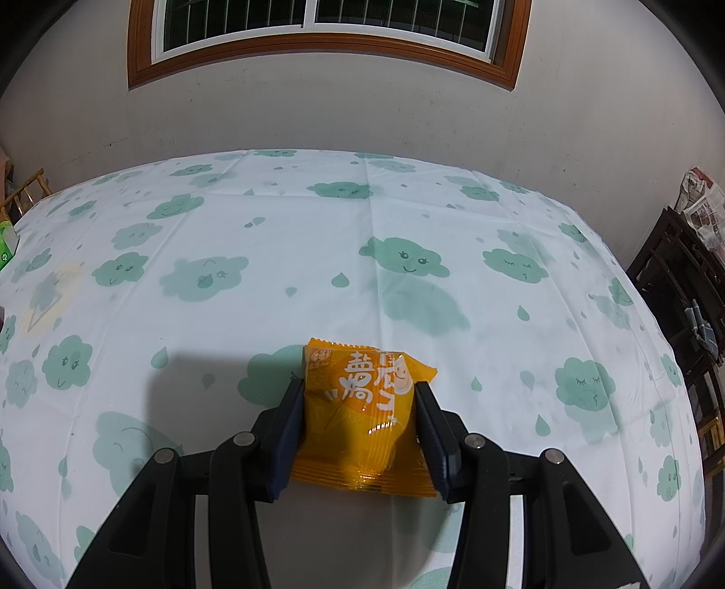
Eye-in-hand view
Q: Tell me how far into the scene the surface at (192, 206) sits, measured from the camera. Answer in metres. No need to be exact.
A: 0.23
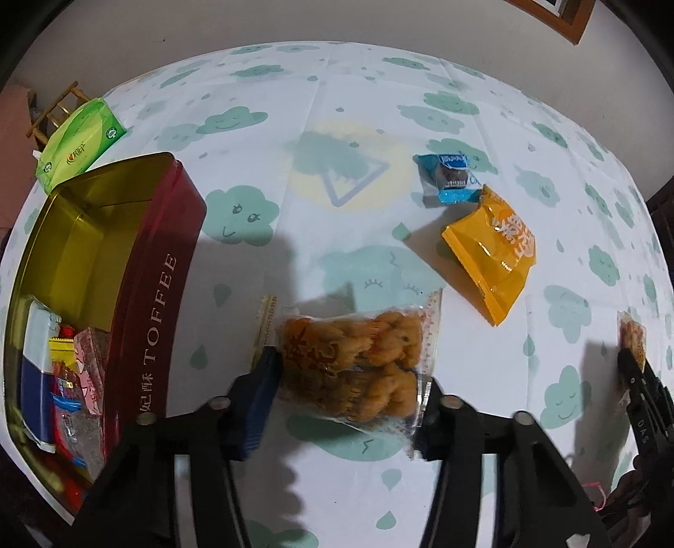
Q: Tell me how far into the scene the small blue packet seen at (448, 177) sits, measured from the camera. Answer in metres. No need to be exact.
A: 0.15
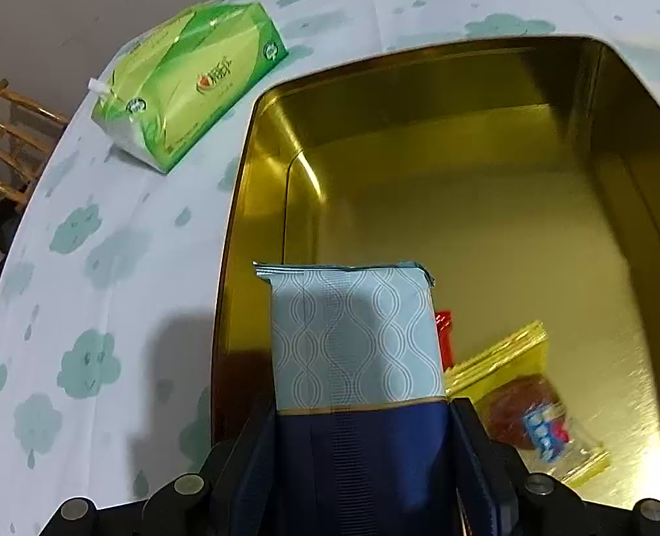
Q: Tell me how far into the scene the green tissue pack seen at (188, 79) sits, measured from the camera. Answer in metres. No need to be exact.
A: 0.24
